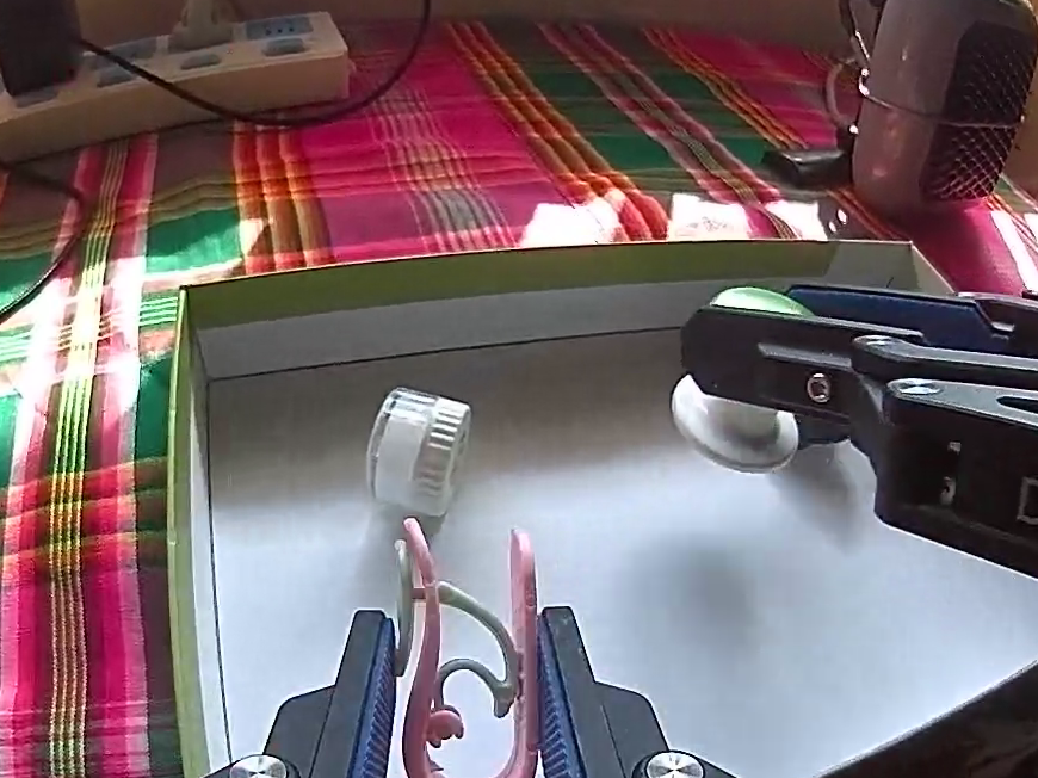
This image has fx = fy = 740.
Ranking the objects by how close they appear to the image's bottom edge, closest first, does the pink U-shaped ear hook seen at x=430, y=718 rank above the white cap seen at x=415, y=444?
Yes
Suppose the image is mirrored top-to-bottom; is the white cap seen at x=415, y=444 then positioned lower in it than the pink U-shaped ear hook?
Yes
